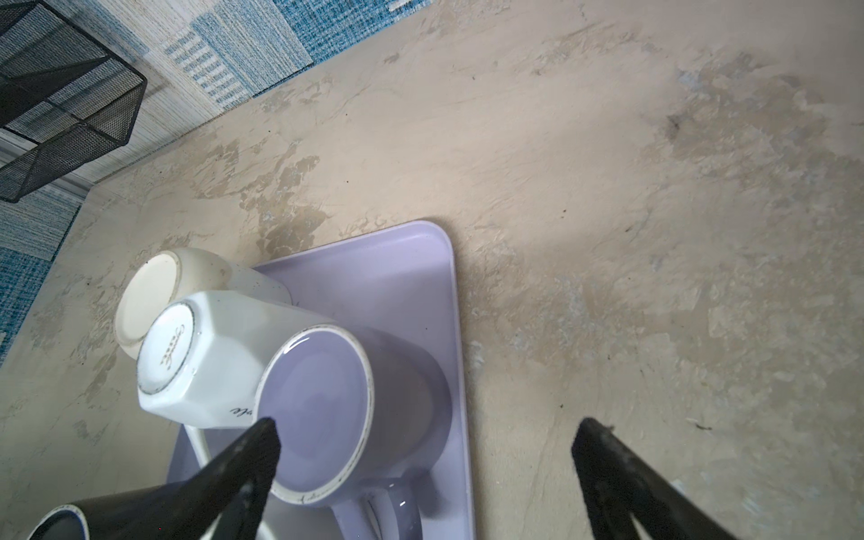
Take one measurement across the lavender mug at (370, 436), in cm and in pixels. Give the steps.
Physical size ≈ 11.1 cm
Edge pixels: (254, 407), (440, 454)
Size in the image = √((440 − 254)² + (454 − 407)²) = 192 px
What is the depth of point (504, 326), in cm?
21.1
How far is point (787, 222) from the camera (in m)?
0.17
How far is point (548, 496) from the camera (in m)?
0.17
